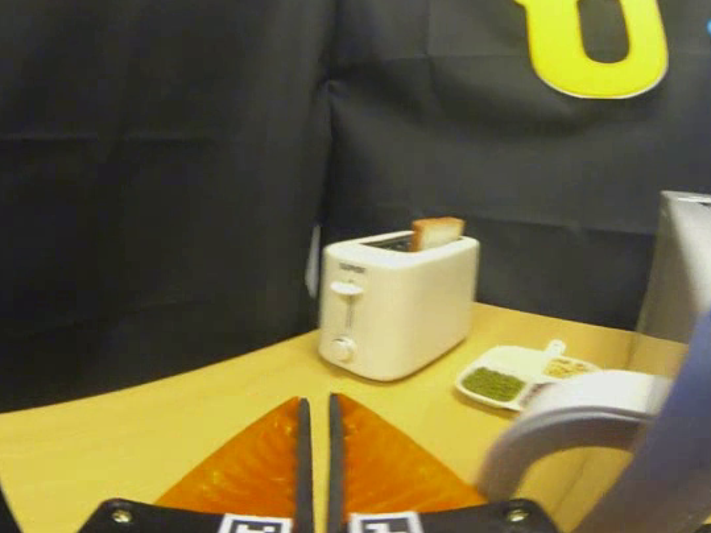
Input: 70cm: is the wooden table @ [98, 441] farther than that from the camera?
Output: no
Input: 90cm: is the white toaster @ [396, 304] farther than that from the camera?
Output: no
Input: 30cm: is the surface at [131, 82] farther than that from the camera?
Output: yes
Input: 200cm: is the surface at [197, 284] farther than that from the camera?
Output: no
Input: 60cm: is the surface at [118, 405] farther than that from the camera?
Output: no
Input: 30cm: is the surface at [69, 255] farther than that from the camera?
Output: yes
